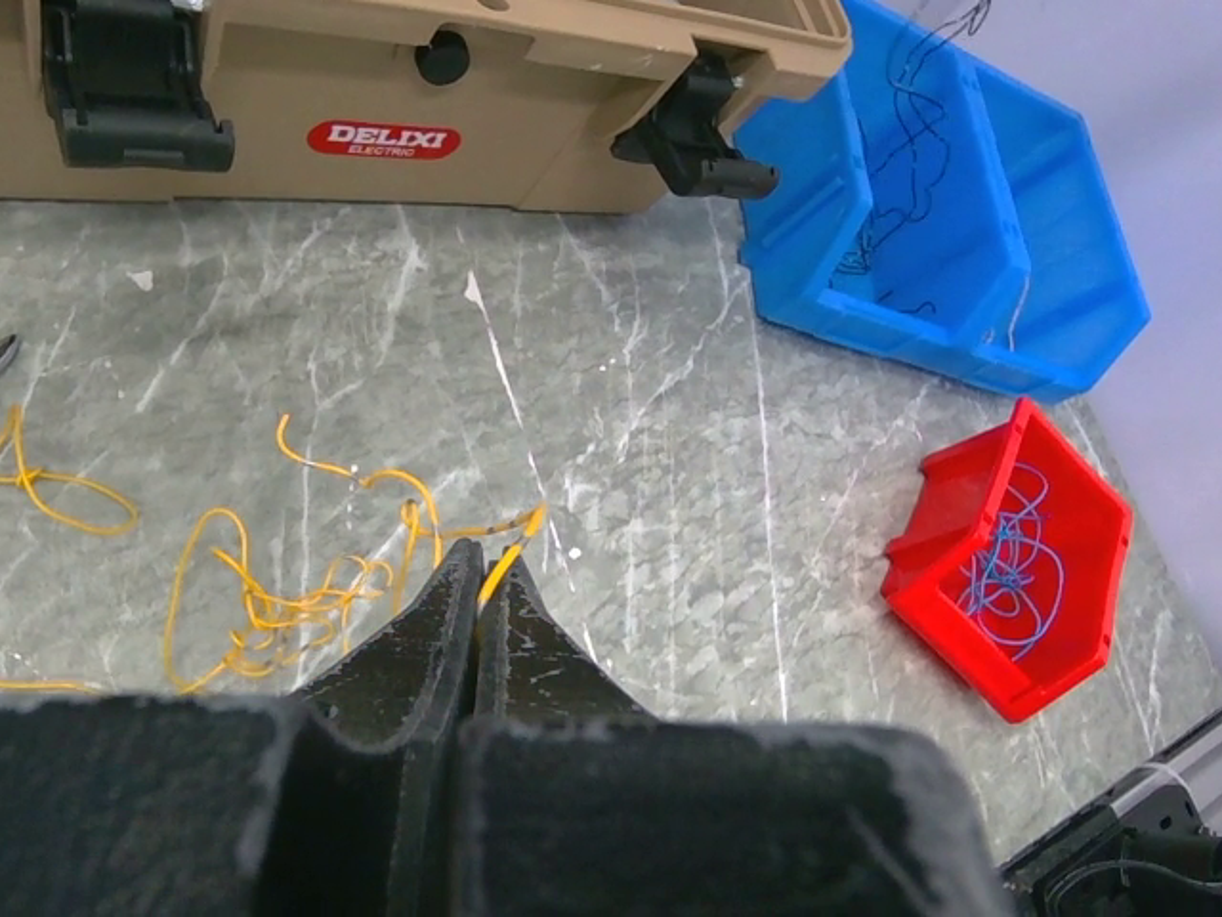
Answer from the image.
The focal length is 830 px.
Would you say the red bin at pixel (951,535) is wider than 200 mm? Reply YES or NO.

NO.

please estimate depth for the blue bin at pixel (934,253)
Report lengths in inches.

24.2 in.

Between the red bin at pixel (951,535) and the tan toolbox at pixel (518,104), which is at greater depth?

The red bin.

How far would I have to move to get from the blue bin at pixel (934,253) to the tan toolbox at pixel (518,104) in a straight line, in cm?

37.6 cm.

